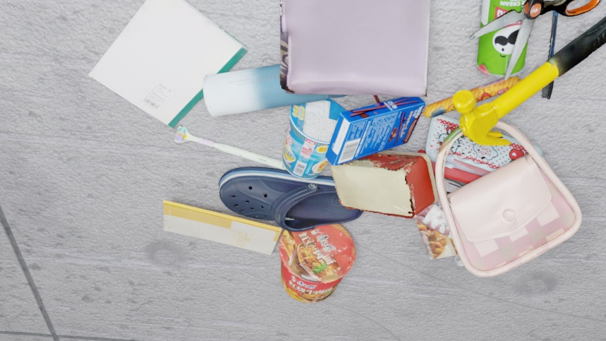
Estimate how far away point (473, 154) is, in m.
0.997
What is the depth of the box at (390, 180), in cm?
101.1
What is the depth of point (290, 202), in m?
1.060
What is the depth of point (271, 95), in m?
0.918
